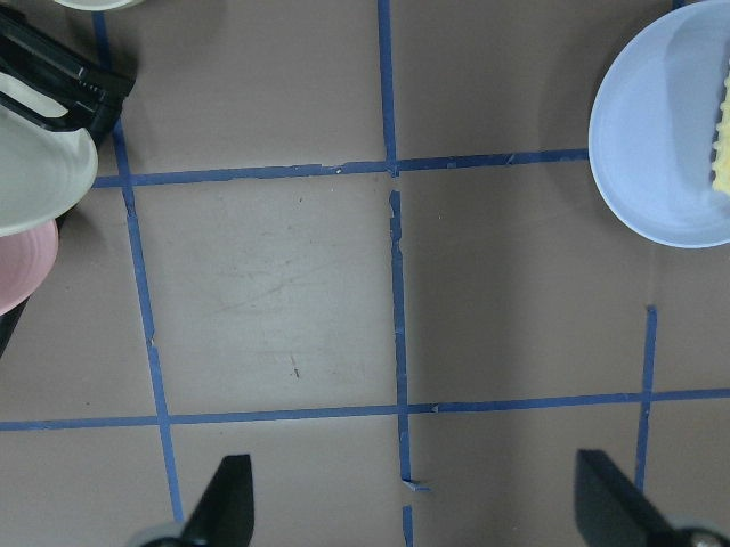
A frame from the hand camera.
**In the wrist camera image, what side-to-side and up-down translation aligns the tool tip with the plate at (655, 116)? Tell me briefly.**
233 mm right and 160 mm up, then it's aligned.

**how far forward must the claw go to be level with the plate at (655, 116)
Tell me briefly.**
317 mm more.

